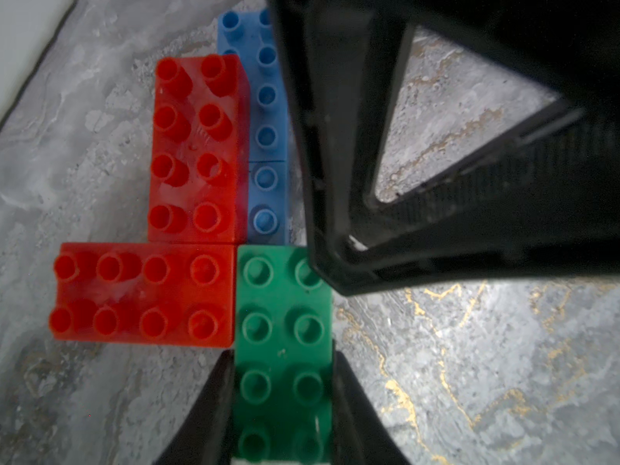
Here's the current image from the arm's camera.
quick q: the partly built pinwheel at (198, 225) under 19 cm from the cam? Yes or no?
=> yes
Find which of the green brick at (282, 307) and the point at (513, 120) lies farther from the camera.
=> the point at (513, 120)
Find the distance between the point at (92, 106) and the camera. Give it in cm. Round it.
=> roughly 12 cm
